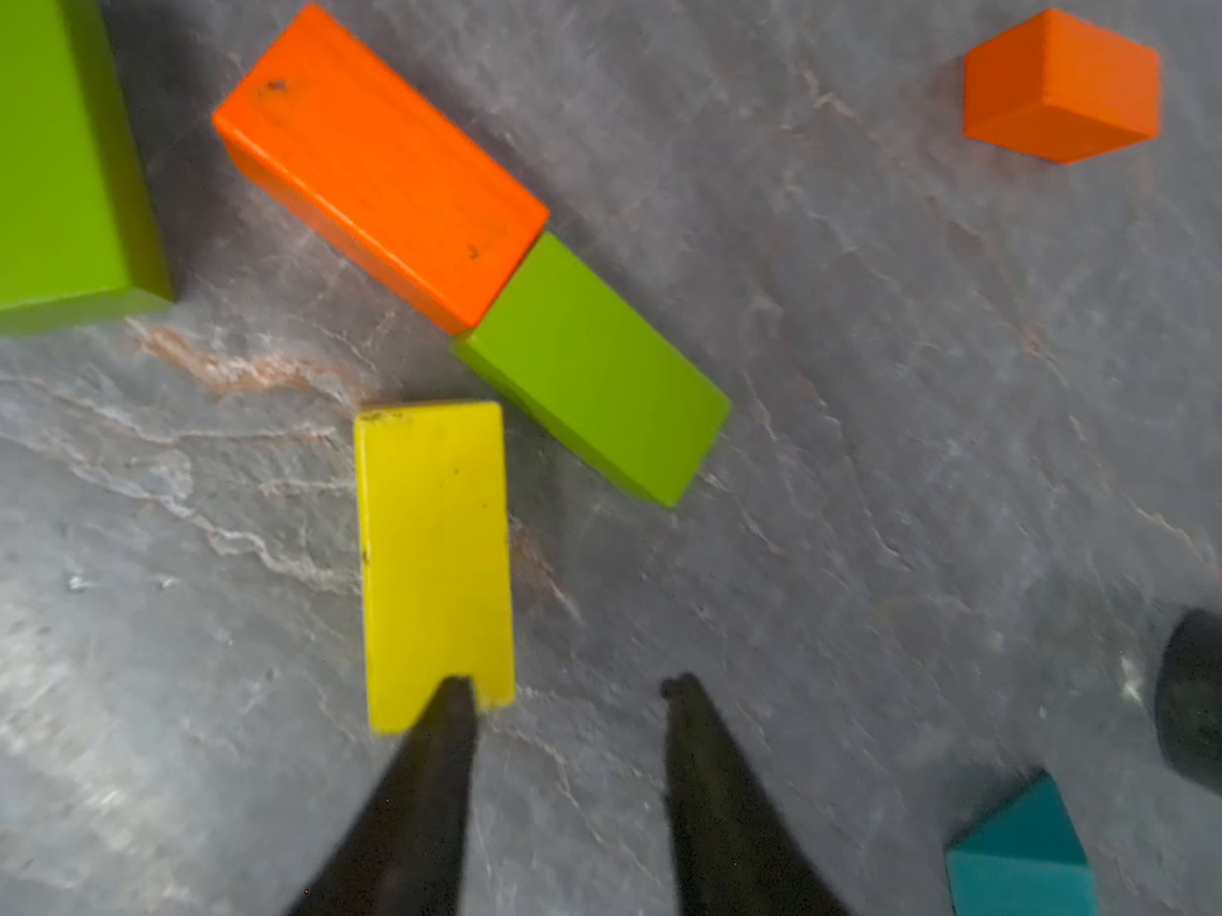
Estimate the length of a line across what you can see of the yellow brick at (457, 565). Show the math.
Real span ≈ 2.9 cm
Edges: (362, 571), (510, 563)
Span in pixels = √((510 − 362)² + (571 − 563)²) = 148 px
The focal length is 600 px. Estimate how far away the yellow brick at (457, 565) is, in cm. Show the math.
Depth = focal length × real span / span in pixels = 600 × 2.9 / 148 = 11.8 cm
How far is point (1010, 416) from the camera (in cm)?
22.6
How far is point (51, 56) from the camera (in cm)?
9.9
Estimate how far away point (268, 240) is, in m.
0.14
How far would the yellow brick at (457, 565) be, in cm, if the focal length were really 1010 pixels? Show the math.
Depth = focal length × real span / span in pixels = 1010 × 2.9 / 148 = 19.8 cm
